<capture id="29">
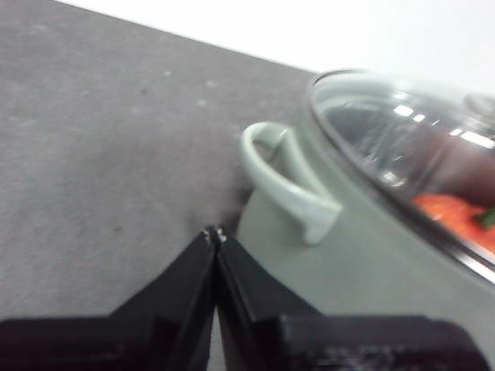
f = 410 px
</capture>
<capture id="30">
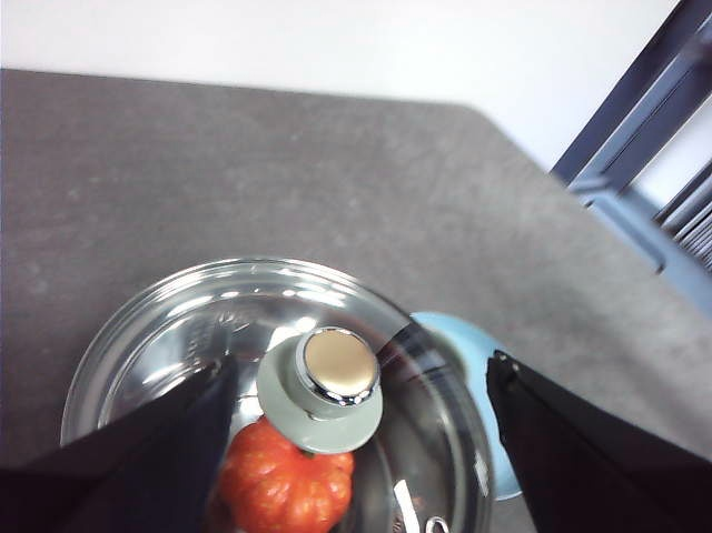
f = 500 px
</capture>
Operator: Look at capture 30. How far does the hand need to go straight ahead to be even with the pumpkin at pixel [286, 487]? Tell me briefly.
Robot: 0.105 meters ahead.
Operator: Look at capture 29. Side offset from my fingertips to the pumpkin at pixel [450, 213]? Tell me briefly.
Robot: Approximately 0.166 meters right.
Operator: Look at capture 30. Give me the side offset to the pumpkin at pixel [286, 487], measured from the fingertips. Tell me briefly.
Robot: 0.043 meters left, more or less.
